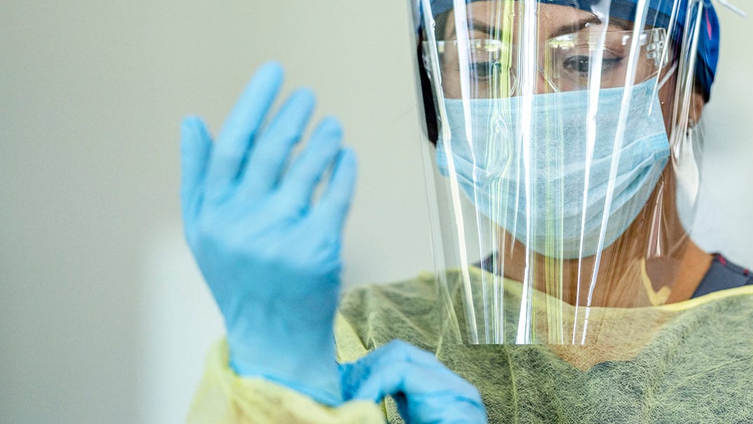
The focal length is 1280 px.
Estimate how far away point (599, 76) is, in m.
0.849
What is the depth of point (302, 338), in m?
0.686
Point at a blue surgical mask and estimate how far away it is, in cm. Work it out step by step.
Position in the image: (558, 164)
Edge pixels: (438, 163), (664, 164)
Span in the image = √((664 − 438)² + (164 − 163)²) = 226 px
Real span ≈ 14.9 cm
Depth = focal length × real span / span in the image = 1280 × 14.9 / 226 = 84.4 cm
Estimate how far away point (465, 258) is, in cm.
88.3
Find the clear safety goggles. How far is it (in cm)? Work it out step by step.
Position in the image: (552, 63)
Edge pixels: (428, 70), (667, 51)
Span in the image = √((667 − 428)² + (70 − 51)²) = 240 px
Real span ≈ 16.0 cm
Depth = focal length × real span / span in the image = 1280 × 16.0 / 240 = 85.3 cm
